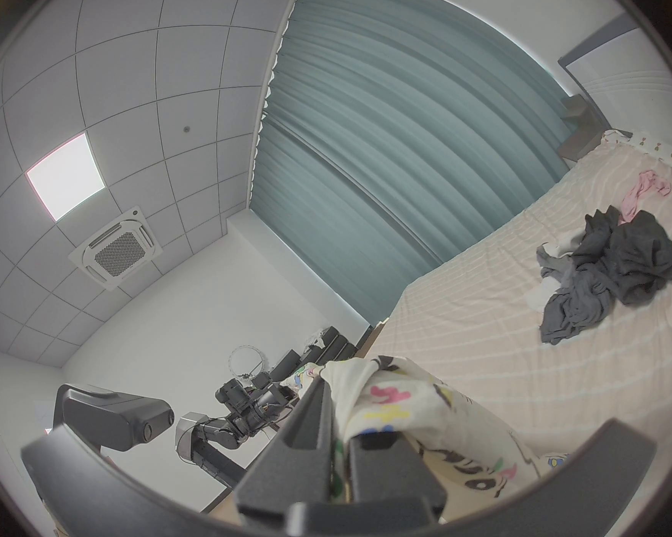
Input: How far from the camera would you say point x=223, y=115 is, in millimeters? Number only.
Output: 1563
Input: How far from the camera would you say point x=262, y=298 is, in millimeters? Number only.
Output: 2946
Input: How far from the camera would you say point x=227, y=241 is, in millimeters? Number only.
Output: 3129
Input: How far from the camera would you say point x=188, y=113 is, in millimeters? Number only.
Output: 1237
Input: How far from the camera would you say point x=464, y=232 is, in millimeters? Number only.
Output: 1473
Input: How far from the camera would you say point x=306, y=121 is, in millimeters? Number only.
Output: 1685
